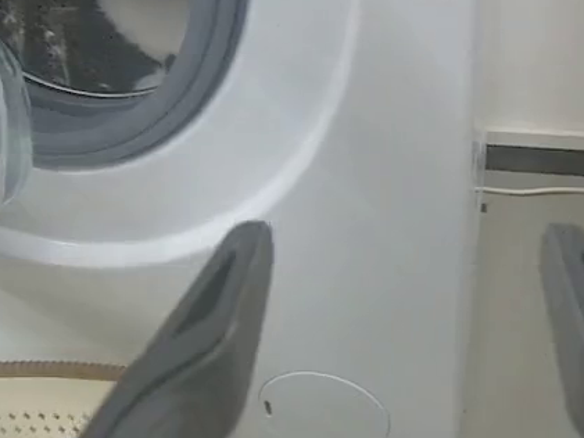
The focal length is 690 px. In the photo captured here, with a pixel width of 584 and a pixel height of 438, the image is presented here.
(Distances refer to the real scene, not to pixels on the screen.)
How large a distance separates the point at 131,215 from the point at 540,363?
0.454 m

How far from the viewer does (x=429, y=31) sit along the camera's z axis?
0.352 meters

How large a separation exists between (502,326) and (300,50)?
1.574 feet

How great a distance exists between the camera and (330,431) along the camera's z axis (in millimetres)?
589

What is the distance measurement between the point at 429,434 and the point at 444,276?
17.8 cm

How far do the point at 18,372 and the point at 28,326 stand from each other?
4.1 centimetres

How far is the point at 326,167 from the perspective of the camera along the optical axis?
0.424 m

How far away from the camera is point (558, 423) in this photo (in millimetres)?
642

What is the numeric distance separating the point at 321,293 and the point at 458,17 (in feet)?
0.745

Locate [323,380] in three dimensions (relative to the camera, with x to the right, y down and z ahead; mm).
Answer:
(26, 130, 549)

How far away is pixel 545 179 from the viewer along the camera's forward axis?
0.964 m

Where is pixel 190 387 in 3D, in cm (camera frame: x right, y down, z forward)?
(-1.2, 2.0, 8.3)

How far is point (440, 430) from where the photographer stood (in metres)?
0.549

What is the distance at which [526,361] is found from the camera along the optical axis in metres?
0.711

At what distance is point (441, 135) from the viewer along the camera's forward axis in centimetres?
38.6

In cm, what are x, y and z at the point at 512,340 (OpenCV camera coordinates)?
(24.6, 13.6, 73.7)

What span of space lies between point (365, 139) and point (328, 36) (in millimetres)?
64

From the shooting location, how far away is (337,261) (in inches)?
18.40
